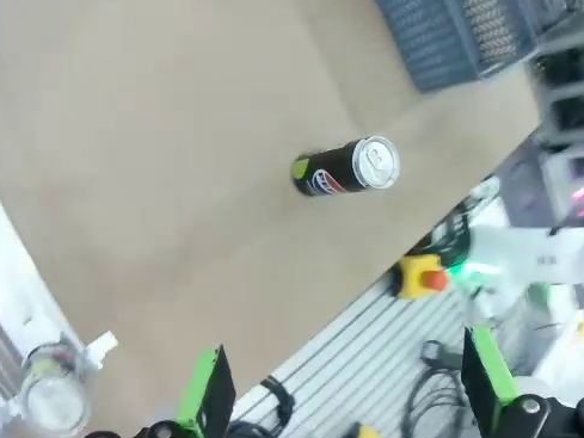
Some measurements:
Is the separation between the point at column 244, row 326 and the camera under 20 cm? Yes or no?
no

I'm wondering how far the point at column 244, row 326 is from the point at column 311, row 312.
9.5 cm

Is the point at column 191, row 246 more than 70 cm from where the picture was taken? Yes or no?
no

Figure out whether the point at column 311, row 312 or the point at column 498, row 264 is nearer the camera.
the point at column 311, row 312

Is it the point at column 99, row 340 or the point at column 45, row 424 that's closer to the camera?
the point at column 45, row 424

